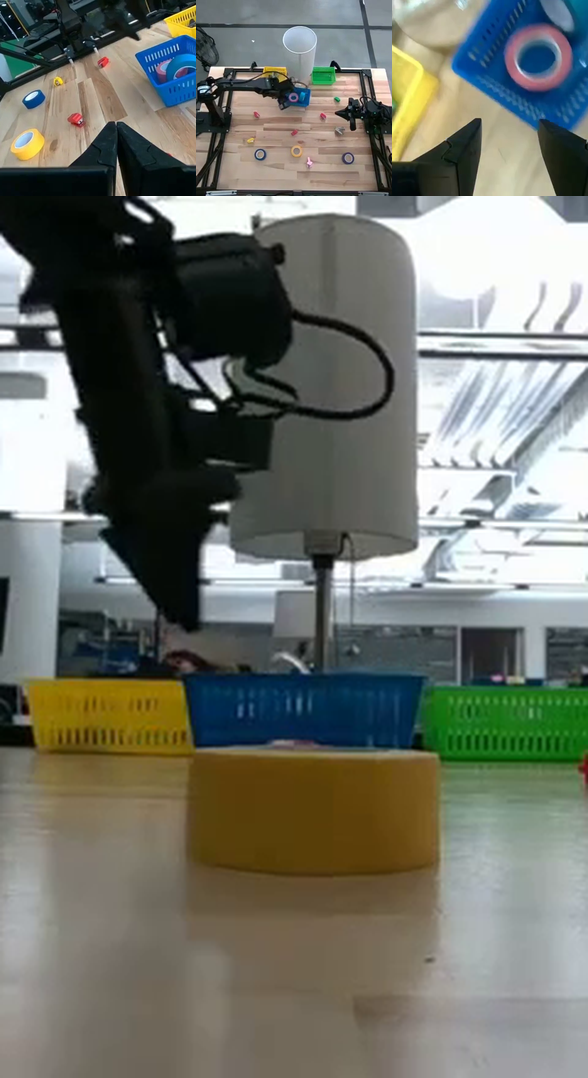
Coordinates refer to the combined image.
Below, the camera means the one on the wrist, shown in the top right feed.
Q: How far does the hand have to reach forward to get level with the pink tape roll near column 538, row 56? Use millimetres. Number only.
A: 79
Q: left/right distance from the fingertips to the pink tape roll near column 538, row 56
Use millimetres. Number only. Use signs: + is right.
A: 32
